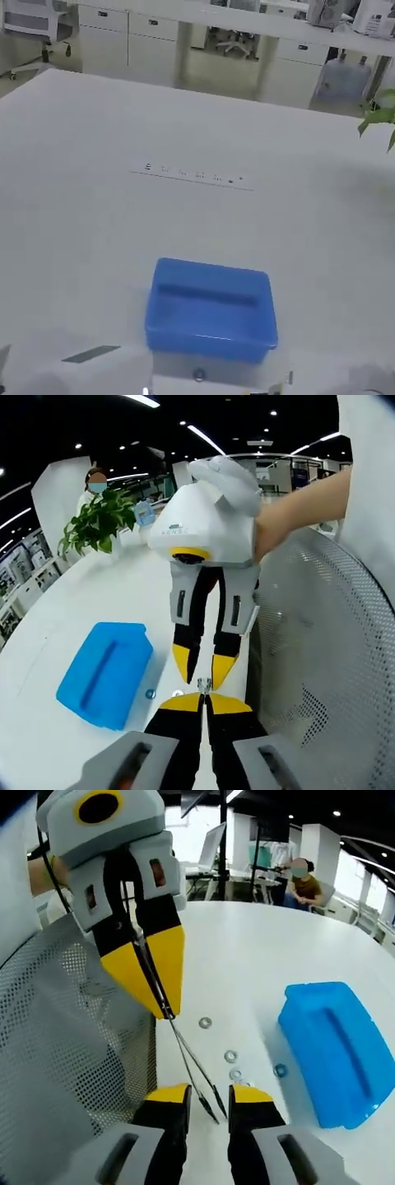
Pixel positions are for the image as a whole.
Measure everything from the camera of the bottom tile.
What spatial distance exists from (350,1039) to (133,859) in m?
0.307

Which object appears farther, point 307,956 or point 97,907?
point 307,956

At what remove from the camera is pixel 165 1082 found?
151 mm

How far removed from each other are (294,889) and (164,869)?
2188 millimetres

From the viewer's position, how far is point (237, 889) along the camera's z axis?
2.288 m

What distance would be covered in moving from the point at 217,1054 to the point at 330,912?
137.18 inches

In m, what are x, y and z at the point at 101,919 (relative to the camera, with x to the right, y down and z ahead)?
(-0.056, -0.040, 0.084)

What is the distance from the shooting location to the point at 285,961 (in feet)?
1.025

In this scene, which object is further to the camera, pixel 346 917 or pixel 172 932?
pixel 346 917

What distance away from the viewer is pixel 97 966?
0.179 m

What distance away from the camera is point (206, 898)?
194.4 cm

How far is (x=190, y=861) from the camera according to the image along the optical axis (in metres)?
3.109

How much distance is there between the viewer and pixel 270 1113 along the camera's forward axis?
0.062 m

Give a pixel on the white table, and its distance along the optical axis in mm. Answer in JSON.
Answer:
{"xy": [271, 955], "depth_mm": 323}

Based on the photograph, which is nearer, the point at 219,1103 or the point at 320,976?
the point at 219,1103

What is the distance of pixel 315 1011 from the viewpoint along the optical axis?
8.16 inches

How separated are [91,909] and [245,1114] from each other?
0.459 ft

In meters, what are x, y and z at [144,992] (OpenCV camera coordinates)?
(-0.028, 0.002, 0.088)
